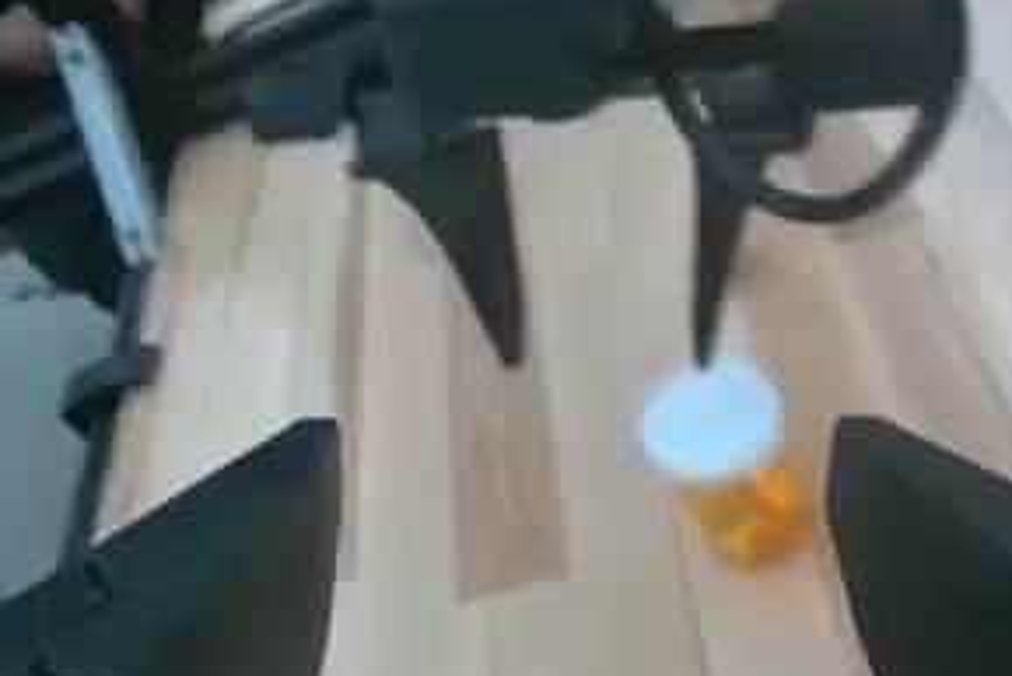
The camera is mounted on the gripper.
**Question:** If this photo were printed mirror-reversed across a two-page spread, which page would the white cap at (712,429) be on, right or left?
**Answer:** left

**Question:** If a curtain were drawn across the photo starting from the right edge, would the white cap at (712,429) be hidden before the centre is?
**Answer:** yes

